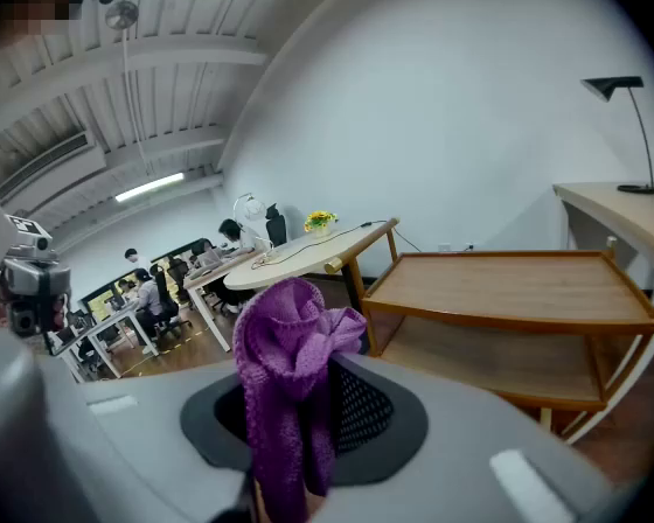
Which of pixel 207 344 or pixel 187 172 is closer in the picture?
pixel 207 344

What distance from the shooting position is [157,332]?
91.36 inches

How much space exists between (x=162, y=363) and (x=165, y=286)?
4.518 ft

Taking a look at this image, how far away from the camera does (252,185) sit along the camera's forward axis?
2255 millimetres

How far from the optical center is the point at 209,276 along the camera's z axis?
1289mm

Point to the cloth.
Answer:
(285, 369)

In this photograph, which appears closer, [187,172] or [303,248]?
[303,248]

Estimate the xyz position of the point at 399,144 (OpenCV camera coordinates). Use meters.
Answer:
(0.464, -0.735, 0.962)

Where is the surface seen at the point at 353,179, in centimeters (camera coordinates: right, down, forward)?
(20.9, -64.2, 130.9)

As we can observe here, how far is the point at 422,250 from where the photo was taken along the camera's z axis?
4.099 ft

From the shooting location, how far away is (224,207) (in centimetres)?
316.1

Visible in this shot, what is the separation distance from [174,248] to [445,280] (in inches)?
167.48

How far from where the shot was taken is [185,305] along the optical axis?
3.254 metres

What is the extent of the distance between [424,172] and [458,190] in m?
0.231

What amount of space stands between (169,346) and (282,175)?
2964 mm

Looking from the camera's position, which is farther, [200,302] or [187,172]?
[187,172]

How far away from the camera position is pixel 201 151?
239.8 cm

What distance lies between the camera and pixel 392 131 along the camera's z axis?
942mm
